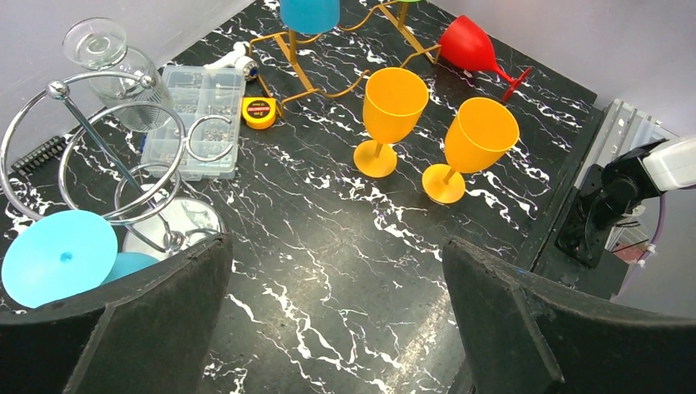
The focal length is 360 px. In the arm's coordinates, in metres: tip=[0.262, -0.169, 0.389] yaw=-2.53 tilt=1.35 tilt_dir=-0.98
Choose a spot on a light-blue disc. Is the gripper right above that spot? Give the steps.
Light-blue disc: at (61, 254)
Where the gripper would land: (308, 338)
Offset right in the picture ≈ -0.193 m
Offset up in the picture ≈ 0.031 m
Picture right, in the arm's axes = (cos(yaw), sin(yaw)) = (cos(-2.53), sin(-2.53)) = (-0.819, -0.574)
Picture up, in the arm's axes = (-sin(yaw), cos(yaw)) = (0.574, -0.819)
Move = offset right × picture right + offset up × picture up = -0.193 × (-0.819, -0.574) + 0.031 × (0.574, -0.819) = (0.176, 0.085) m
Goal = tip + move = (0.262, -0.169) + (0.176, 0.085) = (0.438, -0.084) m
Distance to move = √(0.176² + 0.085²) = 0.195 m
Lined up (within 0.02 m)? 0.195 ≥ 0.02, so no
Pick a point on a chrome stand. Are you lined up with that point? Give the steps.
Chrome stand: at (160, 235)
Where the gripper would land: (308, 338)
Offset right in the picture ≈ -0.213 m
Offset up in the picture ≈ 0.128 m
Picture right, in the arm's axes = (cos(yaw), sin(yaw)) = (cos(-2.53), sin(-2.53)) = (-0.819, -0.574)
Picture up, in the arm's axes = (-sin(yaw), cos(yaw)) = (0.574, -0.819)
Move = offset right × picture right + offset up × picture up = -0.213 × (-0.819, -0.574) + 0.128 × (0.574, -0.819) = (0.248, 0.017) m
Goal = tip + move = (0.262, -0.169) + (0.248, 0.017) = (0.510, -0.152) m
Distance to move = √(0.248² + 0.017²) = 0.249 m
Lined up (within 0.02 m)? 0.249 ≥ 0.02, so no
